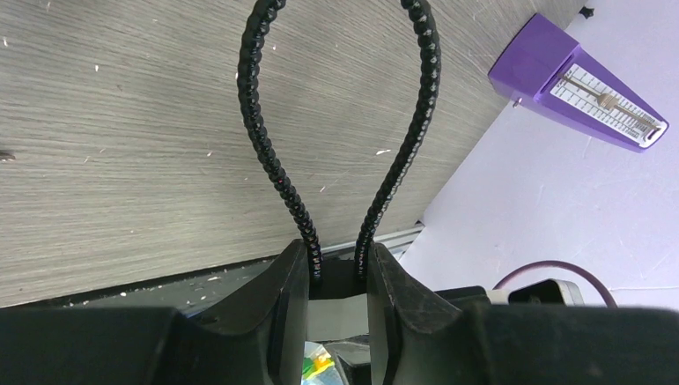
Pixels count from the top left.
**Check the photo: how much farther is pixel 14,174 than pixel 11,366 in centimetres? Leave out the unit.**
16

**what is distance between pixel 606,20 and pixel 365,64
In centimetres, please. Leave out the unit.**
50

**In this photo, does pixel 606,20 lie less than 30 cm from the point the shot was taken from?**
No

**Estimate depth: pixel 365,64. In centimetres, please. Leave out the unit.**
32

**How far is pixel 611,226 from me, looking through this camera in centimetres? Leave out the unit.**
59

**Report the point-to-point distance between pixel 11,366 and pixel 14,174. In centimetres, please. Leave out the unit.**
22

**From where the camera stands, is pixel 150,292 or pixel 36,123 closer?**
pixel 36,123

